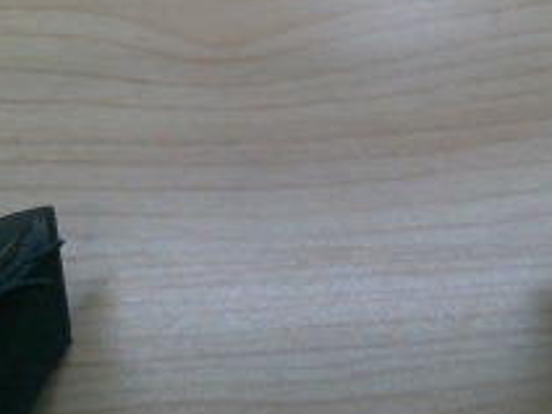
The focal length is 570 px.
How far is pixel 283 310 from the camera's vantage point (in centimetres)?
10.1

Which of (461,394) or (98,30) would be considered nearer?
(461,394)

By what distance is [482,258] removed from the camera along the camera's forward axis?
0.104 m

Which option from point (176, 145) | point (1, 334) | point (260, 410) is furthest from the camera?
point (176, 145)

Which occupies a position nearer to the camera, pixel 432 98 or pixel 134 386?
pixel 134 386

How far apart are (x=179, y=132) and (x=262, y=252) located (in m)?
0.032

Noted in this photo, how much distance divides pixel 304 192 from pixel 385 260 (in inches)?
0.80

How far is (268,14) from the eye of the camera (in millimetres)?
131

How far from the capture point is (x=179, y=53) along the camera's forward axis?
0.126m

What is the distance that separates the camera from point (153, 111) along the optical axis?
120 mm

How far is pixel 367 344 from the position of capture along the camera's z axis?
0.098 m

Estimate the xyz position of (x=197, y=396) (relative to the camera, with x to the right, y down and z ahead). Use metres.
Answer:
(-0.013, 0.032, 0.095)

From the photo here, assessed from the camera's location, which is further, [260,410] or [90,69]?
[90,69]

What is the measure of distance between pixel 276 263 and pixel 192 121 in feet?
0.117

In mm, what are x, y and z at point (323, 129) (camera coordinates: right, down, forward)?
(10, -16, 117)

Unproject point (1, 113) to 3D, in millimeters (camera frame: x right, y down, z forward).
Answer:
(-58, -20, 121)

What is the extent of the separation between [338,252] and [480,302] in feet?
0.087

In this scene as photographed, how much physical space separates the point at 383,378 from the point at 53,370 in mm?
56

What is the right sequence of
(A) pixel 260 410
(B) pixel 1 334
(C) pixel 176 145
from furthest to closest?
(C) pixel 176 145 > (A) pixel 260 410 > (B) pixel 1 334

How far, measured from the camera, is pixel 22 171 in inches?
4.51

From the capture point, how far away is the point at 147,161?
0.377 feet

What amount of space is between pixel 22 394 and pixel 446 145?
0.087 meters

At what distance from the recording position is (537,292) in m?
0.101
